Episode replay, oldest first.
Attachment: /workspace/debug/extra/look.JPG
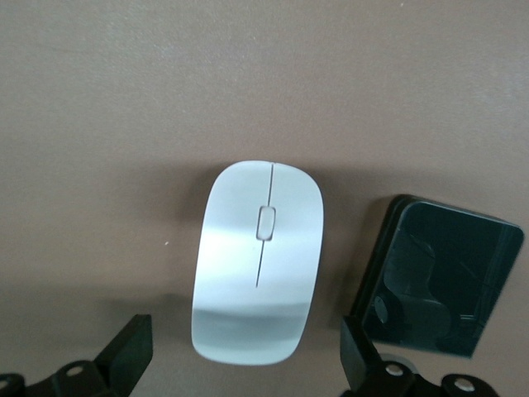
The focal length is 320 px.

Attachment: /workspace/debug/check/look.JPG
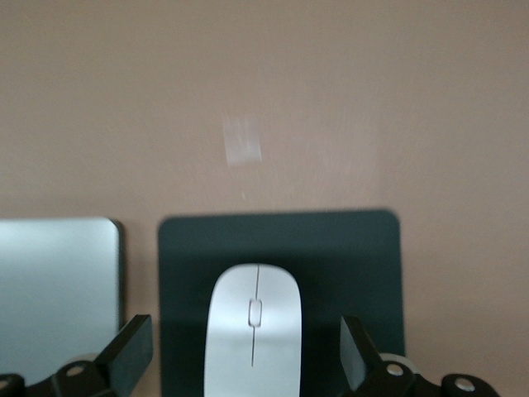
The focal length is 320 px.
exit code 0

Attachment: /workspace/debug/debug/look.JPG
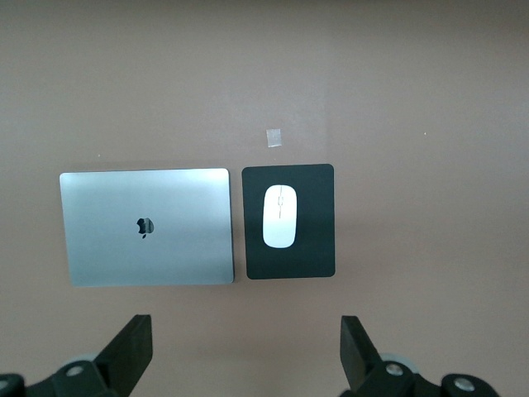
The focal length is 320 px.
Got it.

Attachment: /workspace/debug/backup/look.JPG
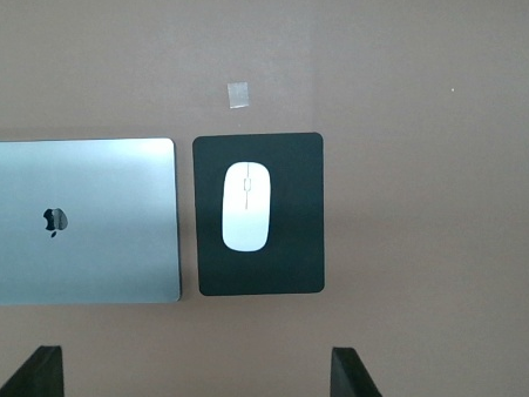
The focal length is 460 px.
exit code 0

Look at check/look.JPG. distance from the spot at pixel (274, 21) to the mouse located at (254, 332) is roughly 202 mm
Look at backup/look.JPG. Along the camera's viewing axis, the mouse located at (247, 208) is 580 mm out.
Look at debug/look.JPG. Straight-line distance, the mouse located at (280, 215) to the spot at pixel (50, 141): 433 mm.
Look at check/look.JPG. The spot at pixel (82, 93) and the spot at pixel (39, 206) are 83 mm apart.
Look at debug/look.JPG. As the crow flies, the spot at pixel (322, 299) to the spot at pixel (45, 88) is 626 mm.
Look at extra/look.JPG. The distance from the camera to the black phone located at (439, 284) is 176 mm.
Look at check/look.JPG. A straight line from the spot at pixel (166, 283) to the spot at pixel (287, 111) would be 141 mm long.
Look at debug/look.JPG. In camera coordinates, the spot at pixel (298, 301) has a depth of 598 mm.
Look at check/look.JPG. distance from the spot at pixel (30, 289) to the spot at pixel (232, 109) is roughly 177 mm
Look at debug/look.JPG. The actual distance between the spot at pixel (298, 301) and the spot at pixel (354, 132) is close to 325 mm.
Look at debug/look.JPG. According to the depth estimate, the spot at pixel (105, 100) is 560 mm from the camera.
